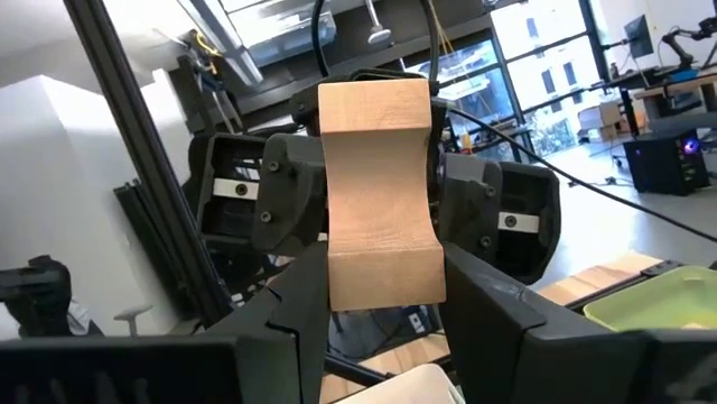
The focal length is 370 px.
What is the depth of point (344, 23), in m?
4.39
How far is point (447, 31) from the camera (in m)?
4.50
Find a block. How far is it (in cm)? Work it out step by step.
Location: (379, 192)
Edge pixels: (375, 81), (388, 306)
Apparent size = sqrt((388 - 375)^2 + (306 - 81)^2) = 225 px
Physical size ≈ 6.1 cm
Depth = focal length * physical size / apparent size = 370 * 6.1 / 225 = 10.0 cm
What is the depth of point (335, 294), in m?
0.10
